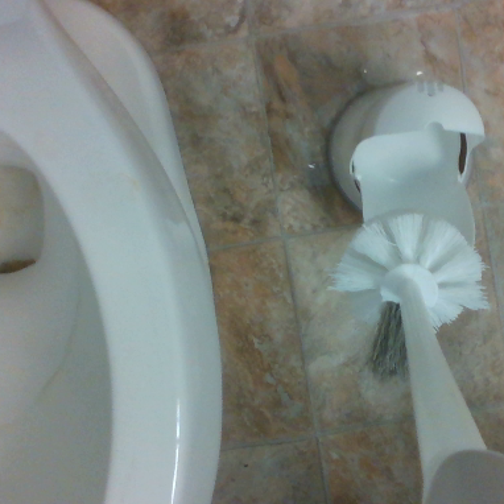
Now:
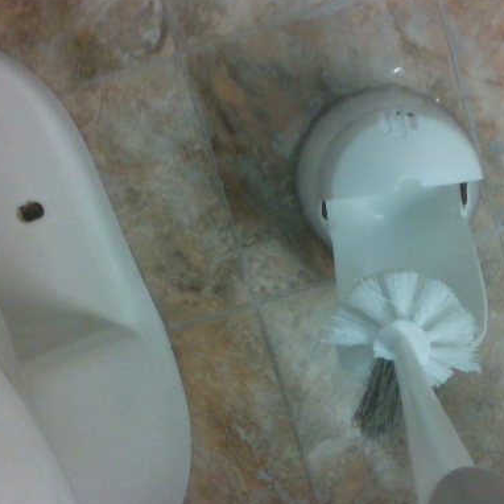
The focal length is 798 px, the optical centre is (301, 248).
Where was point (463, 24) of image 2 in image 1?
[473, 43]
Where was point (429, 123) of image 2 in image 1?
[452, 89]
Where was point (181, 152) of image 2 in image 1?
[240, 111]
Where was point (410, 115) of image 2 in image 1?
[438, 83]
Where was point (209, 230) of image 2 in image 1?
[253, 174]
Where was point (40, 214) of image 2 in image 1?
hidden
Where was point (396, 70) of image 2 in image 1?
[418, 73]
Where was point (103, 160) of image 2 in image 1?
[179, 110]
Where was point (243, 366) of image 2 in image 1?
[267, 289]
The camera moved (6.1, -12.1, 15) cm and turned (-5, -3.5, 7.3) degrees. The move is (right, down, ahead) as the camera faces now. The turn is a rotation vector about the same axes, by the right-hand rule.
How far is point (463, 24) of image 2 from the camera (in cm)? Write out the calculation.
Same point in image 1: (473, 43)
Lens distortion: small
Corrected for the turn = (473, 43) rotated by (5, 3.5, -7.3) degrees = (497, -61)
Disparity in y = -61 - 24 = -85 px
Pixels from centre = -61 - 248 = -309 px
Depth = (focal length · move down - pixels from centre · move ahead) / disparity = (798 · (-12.1) - (-309) · 15) / (-85) = (-9655.8 - (-4635)) / (-85) = -5020.8 / (-85) = 59.1 cm
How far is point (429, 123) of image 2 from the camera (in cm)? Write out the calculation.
Same point in image 1: (452, 89)
Lens distortion: small
Corrected for the turn = (452, 89) rotated by (5, 3.5, -7.3) degrees = (480, -9)
Disparity in y = -9 - 123 = -132 px
Pixels from centre = -9 - 248 = -257 px
Depth = (focal length · move down - pixels from centre · move ahead) / disparity = (798 · (-12.1) - (-257) · 15) / (-132) = (-9655.8 - (-3855)) / (-132) = -5800.8 / (-132) = 43.9 cm
